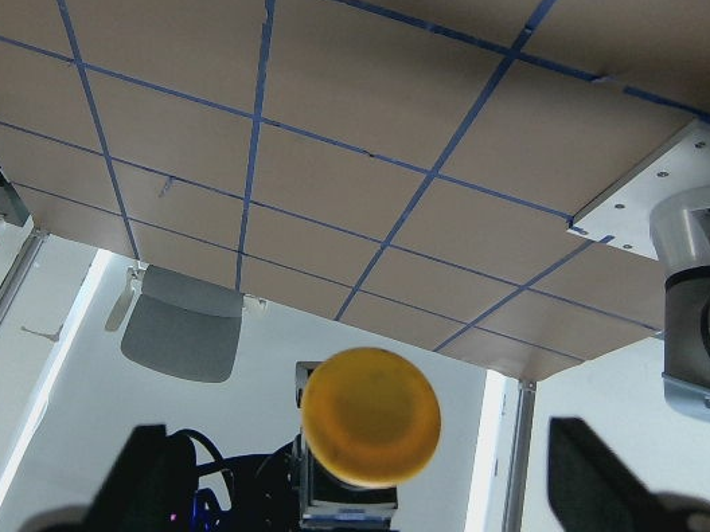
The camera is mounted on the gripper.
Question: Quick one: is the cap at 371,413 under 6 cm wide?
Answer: yes

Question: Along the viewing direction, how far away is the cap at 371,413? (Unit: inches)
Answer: ~7.2 in

